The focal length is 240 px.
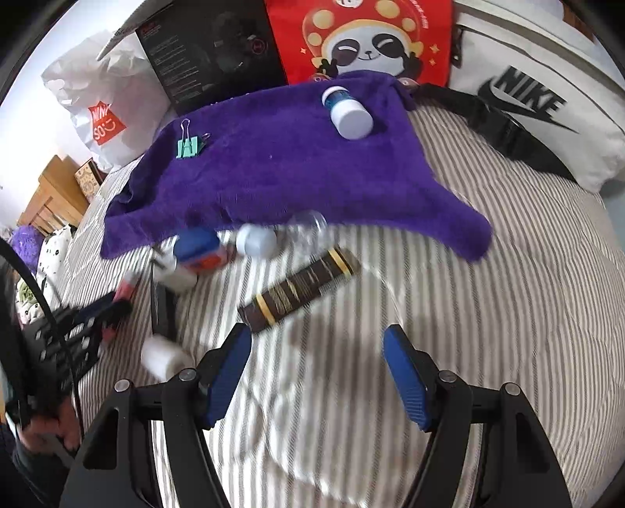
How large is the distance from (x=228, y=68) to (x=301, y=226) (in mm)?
296

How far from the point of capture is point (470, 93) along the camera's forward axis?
0.687 feet

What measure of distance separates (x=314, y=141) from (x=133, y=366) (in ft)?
0.903

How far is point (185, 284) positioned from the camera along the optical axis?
17.0 cm

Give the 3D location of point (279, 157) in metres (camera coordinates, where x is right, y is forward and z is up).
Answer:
(-0.039, 0.221, 0.108)

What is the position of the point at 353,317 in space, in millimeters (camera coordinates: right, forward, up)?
(22, 144, -32)

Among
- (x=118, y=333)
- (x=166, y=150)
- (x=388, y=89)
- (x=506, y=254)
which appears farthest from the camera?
(x=166, y=150)

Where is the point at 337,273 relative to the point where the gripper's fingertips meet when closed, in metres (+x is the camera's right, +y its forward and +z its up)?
(0.011, 0.020, 0.032)

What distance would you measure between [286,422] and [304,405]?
16 mm

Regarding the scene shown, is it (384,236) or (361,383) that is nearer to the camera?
(361,383)

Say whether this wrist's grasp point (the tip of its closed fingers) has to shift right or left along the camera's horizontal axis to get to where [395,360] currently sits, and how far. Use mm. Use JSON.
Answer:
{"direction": "right", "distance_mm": 33}

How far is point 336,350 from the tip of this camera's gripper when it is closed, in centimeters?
1.8

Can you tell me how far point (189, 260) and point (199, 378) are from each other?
0.106m

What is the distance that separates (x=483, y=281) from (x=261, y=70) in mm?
373

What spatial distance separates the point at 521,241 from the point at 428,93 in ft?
0.745

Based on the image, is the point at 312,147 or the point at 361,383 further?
the point at 312,147

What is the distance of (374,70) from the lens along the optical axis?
218 millimetres

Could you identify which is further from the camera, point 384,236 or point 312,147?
point 312,147

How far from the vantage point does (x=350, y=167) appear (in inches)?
7.74

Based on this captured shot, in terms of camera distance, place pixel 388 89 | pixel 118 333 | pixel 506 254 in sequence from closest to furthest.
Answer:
pixel 506 254 < pixel 118 333 < pixel 388 89

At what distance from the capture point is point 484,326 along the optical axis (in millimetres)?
123

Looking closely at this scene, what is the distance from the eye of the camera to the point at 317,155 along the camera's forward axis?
0.695ft

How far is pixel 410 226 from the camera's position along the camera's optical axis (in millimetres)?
157

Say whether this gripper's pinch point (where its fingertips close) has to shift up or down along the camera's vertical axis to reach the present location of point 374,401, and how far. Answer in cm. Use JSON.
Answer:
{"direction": "down", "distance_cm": 4.0}

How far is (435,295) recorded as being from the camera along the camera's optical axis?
13.9cm

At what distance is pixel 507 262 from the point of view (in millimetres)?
138

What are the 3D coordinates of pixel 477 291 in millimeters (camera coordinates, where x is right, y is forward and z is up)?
(106, 134, -17)
